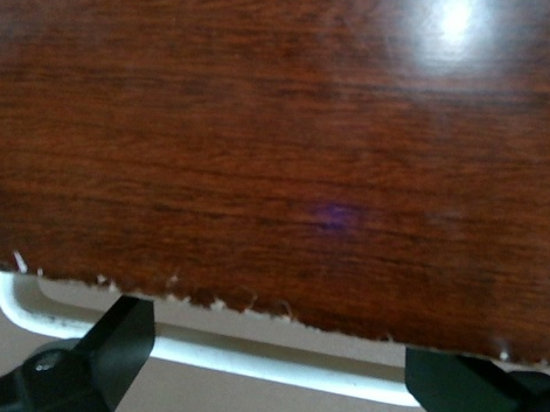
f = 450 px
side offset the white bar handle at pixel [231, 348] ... left by 0.018 metres
